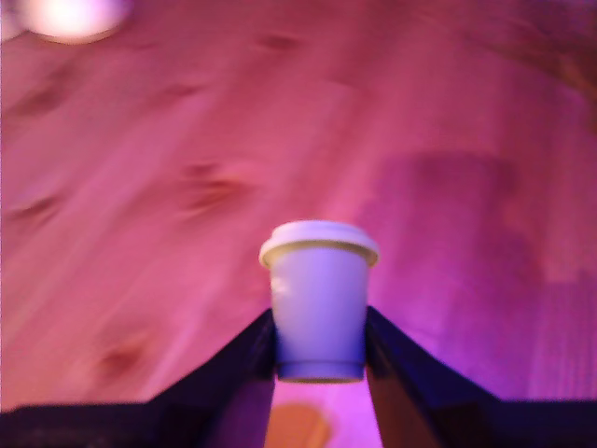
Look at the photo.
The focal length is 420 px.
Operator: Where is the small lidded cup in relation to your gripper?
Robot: The small lidded cup is between the two dark fingers of the gripper.
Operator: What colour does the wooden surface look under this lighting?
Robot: The wooden surface looks pinkish red, turning purple on the right.
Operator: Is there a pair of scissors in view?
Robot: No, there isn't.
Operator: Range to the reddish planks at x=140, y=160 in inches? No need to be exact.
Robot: 14
